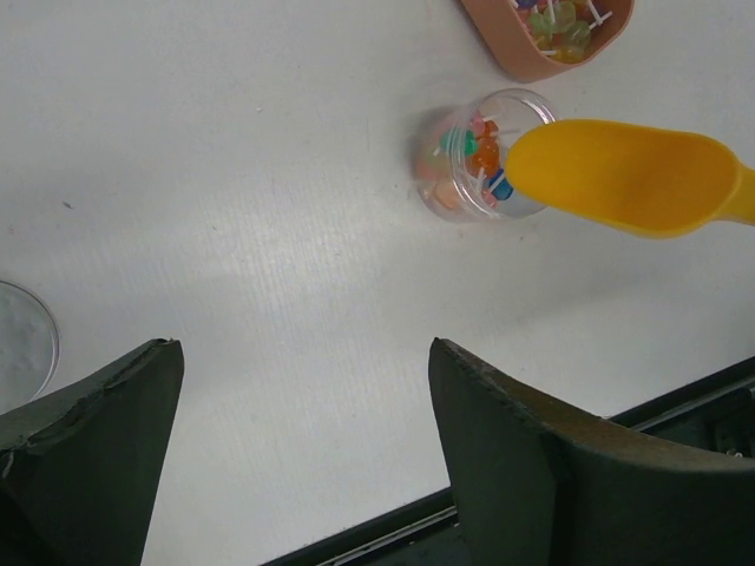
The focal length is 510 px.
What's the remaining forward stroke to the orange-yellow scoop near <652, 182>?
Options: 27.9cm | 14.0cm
14.0cm
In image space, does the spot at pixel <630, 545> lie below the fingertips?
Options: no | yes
yes
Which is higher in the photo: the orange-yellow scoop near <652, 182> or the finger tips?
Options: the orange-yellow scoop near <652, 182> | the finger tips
the orange-yellow scoop near <652, 182>
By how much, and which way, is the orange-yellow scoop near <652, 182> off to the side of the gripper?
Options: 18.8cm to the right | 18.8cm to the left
18.8cm to the right
